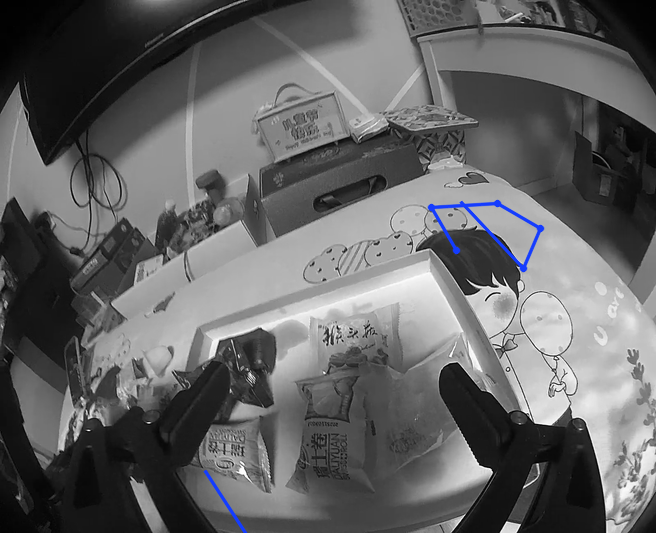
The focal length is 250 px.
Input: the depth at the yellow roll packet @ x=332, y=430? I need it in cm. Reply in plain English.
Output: I'd estimate 14.7 cm.
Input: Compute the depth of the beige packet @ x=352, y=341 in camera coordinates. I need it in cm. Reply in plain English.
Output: Roughly 21.3 cm.
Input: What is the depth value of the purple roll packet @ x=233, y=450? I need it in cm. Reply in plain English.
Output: Roughly 15.8 cm.
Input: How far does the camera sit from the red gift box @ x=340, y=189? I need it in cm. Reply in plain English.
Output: 45.8 cm, roughly.
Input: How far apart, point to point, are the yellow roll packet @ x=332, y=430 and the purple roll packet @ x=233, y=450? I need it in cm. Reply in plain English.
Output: Somewhere around 8.7 cm.
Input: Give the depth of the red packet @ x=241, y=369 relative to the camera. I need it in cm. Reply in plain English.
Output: Roughly 20.4 cm from the viewpoint.
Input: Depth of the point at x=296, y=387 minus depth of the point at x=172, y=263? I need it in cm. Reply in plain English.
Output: Depth difference is -20.4 cm.
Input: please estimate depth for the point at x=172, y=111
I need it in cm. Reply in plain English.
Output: I'd say 44.7 cm.
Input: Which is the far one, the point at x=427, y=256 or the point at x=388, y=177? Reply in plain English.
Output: Probably the point at x=388, y=177.
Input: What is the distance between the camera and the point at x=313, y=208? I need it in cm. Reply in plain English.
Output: Depth: 46.1 cm.
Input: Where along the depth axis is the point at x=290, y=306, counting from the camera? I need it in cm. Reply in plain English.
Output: I'd estimate 27.4 cm.
